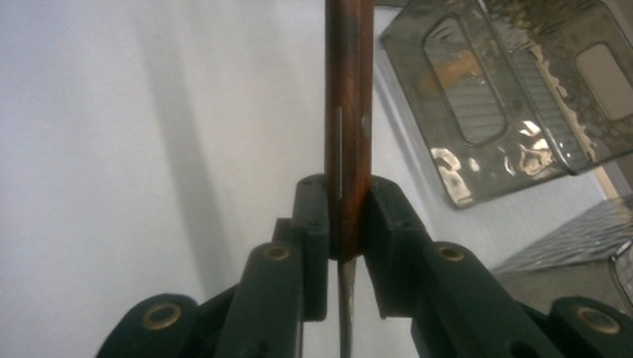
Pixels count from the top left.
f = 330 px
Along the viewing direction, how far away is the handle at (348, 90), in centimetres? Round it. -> 8
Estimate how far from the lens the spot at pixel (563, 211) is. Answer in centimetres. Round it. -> 30
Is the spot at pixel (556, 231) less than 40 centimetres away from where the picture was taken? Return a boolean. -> True
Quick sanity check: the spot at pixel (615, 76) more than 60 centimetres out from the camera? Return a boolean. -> False
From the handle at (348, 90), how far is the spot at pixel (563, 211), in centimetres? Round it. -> 31
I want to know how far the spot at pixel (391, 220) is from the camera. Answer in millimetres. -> 77
